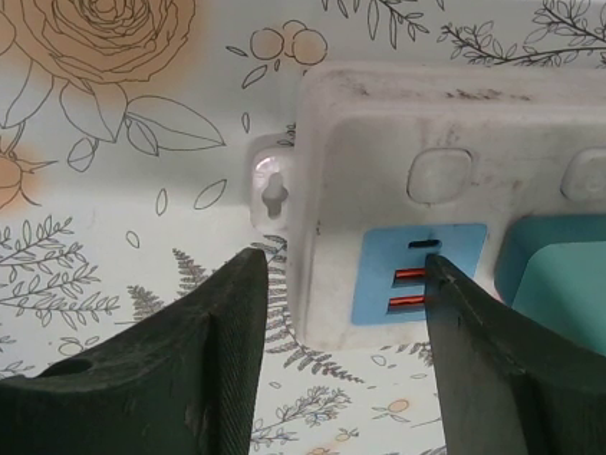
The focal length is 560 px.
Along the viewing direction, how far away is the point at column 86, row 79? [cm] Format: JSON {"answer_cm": 13.5}
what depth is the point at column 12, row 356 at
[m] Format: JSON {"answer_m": 0.186}
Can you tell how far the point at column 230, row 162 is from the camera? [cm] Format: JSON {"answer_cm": 15.5}
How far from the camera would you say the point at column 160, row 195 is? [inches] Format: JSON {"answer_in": 6.2}
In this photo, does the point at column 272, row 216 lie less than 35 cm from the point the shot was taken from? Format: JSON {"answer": true}
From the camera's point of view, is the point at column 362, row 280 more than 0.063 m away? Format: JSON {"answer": true}
